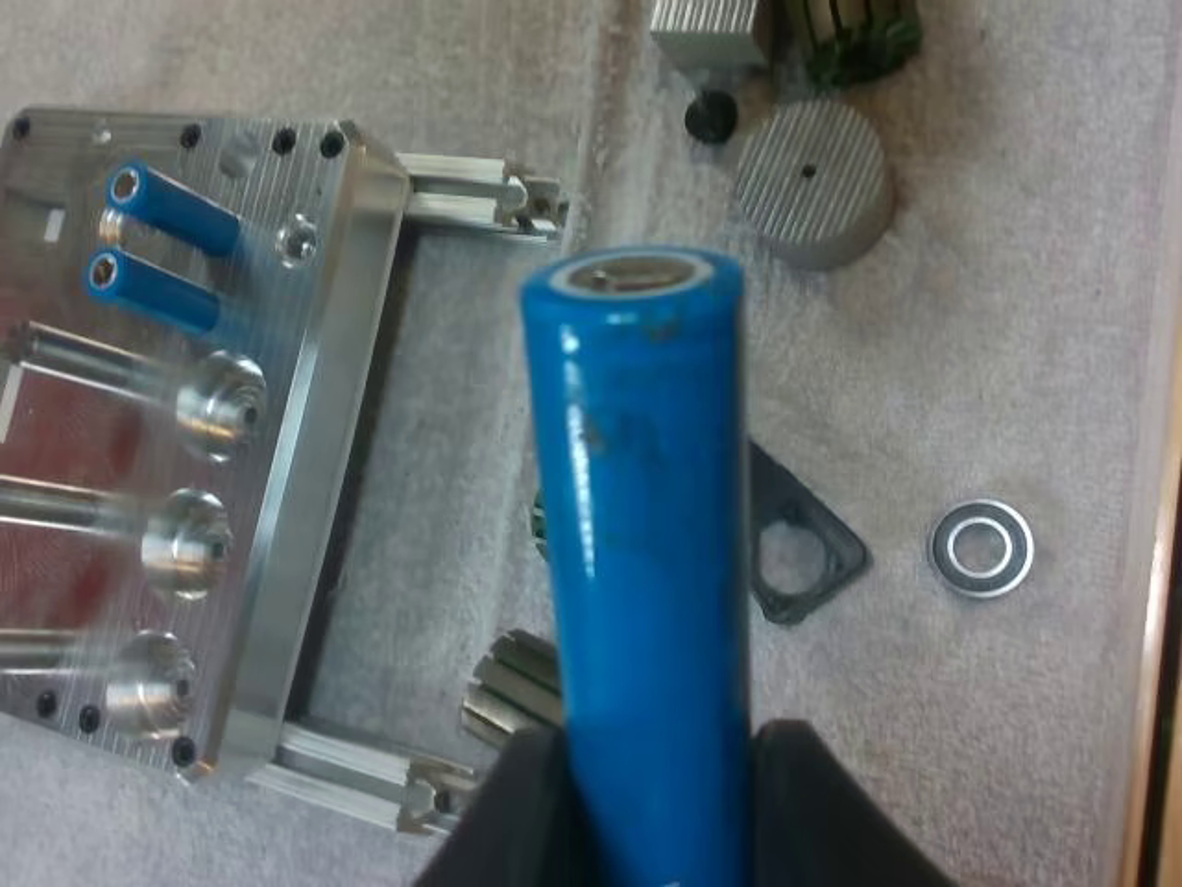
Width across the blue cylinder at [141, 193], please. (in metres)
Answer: about 0.017 m
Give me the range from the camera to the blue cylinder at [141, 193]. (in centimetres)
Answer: about 37.3 cm
